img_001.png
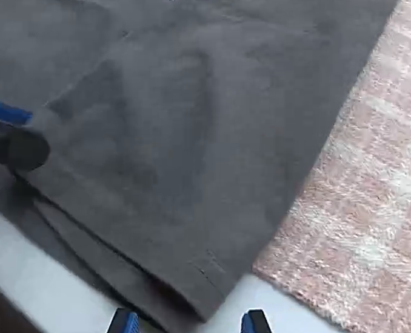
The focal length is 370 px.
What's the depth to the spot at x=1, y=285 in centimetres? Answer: 15.2 cm
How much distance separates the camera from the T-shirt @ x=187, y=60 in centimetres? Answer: 19.3 cm
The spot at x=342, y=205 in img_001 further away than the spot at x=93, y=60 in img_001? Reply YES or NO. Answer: NO
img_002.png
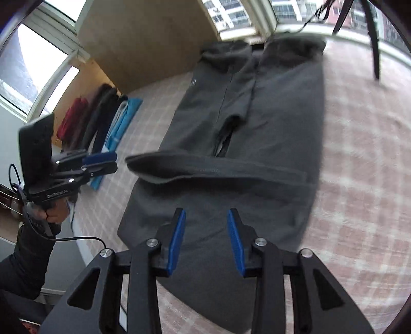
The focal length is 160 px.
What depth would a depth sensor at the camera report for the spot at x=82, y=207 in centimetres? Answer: 41.1 cm
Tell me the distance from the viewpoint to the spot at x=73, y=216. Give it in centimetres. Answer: 45.0 cm
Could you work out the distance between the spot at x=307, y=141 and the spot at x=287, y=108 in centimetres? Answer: 5.8 cm
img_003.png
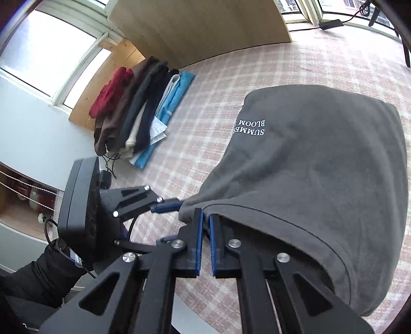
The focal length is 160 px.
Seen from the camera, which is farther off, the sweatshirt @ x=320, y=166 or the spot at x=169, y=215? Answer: The spot at x=169, y=215
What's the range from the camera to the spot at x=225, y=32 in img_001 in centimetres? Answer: 20.2 cm
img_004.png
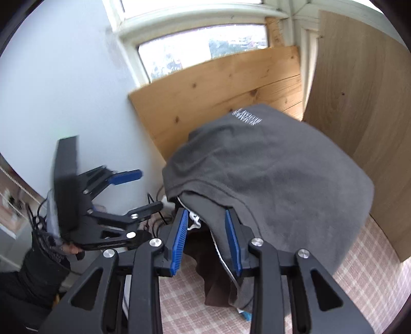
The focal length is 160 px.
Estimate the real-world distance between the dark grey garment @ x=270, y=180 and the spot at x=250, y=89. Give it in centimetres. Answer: 24.4 cm
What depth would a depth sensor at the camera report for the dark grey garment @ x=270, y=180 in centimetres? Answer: 15.4 cm
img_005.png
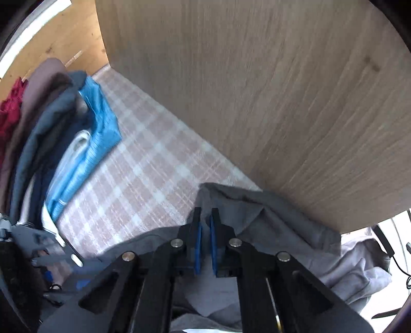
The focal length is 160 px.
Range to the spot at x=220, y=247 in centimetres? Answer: 7.6 cm
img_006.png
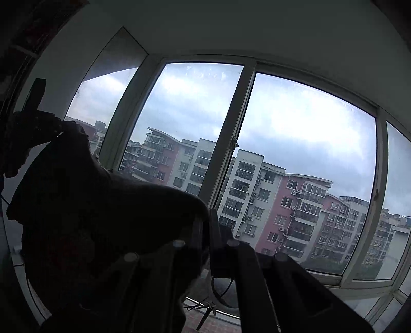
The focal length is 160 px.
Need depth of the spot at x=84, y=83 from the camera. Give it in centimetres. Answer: 66.5 cm
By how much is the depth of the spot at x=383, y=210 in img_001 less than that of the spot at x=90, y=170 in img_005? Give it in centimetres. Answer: 3.6 cm
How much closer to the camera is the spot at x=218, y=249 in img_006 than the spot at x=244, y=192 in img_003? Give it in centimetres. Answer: 8.3 cm
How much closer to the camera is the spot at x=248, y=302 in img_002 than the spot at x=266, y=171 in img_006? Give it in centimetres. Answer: 56.3 cm
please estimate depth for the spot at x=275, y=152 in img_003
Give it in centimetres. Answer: 15.4 cm
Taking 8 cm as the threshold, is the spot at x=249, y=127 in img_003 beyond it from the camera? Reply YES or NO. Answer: YES
